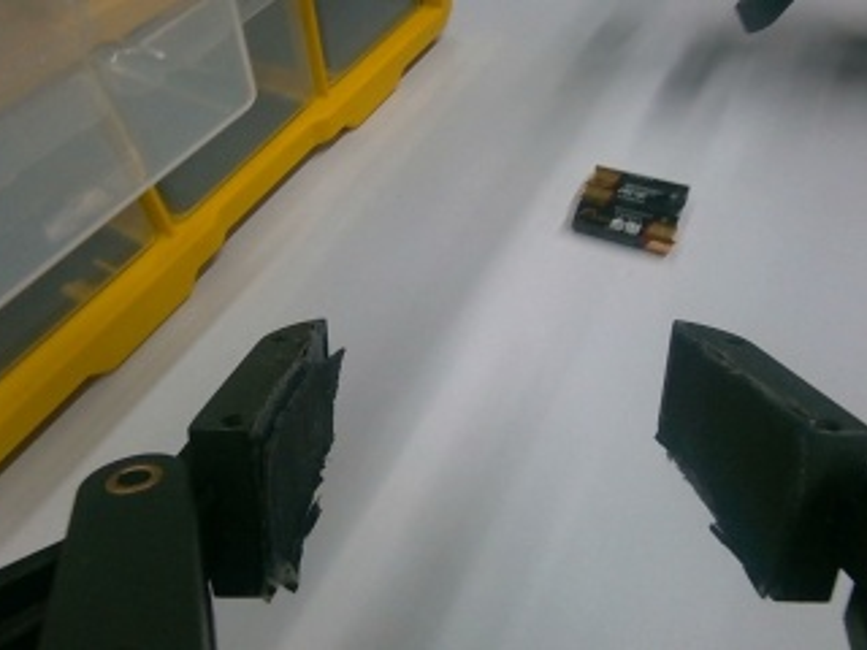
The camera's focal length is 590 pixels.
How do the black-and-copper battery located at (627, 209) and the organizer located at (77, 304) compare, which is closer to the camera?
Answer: Depth-wise, of the black-and-copper battery located at (627, 209) and the organizer located at (77, 304), the nearer is the organizer.
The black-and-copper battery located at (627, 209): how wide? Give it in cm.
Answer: The black-and-copper battery located at (627, 209) measures 4.7 cm across.
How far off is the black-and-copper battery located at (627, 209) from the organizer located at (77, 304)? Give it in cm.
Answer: Going straight from the organizer located at (77, 304) to the black-and-copper battery located at (627, 209) covers 25.0 cm.
